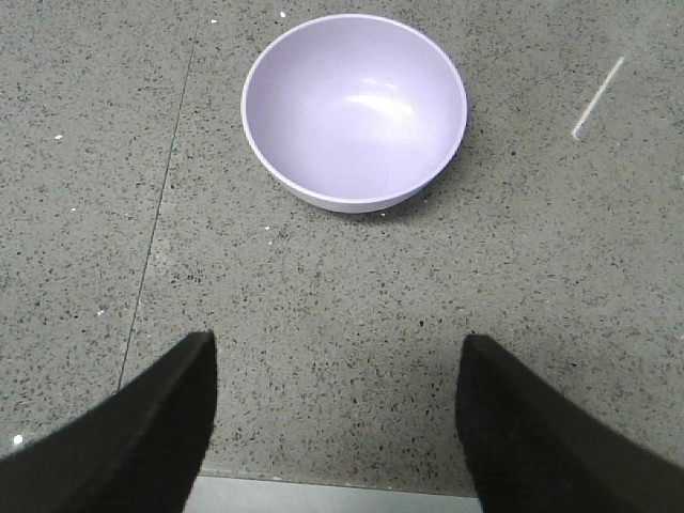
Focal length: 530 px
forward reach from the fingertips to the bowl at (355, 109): 26.8 centimetres.
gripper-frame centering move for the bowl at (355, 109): 1.2 centimetres right, 2.4 centimetres up.
